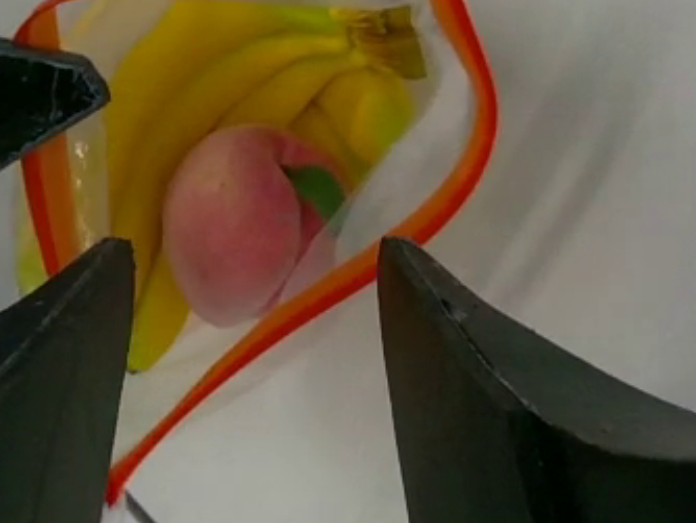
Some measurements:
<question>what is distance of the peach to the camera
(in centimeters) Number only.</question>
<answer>28.4</answer>
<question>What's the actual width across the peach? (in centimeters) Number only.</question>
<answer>5.5</answer>
